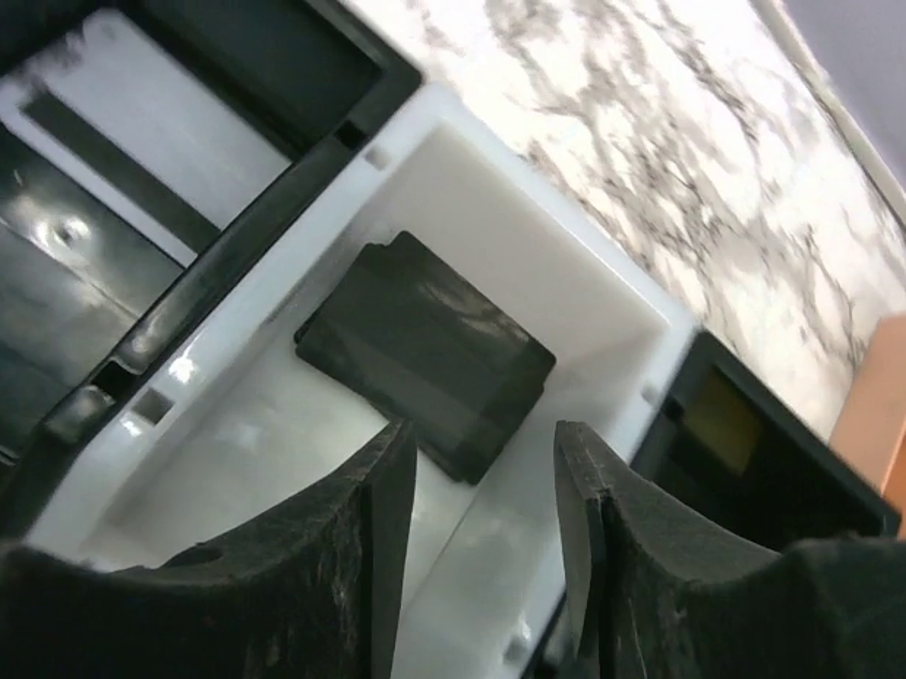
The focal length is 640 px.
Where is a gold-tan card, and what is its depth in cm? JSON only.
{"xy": [723, 419], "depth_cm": 24.1}
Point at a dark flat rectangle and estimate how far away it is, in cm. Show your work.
Location: (425, 353)
Opposite edges: (339, 283), (518, 425)
Apparent span = √((518 - 339)² + (425 - 283)²) = 228 px
Actual span ≈ 9.0 cm
Distance from the camera = focal length · actual span / apparent span = 640 · 9.0 / 228 = 25.3 cm
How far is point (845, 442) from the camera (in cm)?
34.3
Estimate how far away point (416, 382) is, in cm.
24.7
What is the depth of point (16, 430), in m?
0.192
